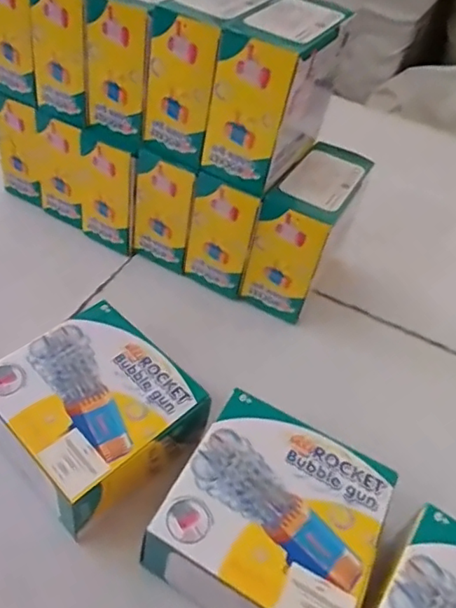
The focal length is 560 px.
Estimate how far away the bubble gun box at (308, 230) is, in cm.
70.2
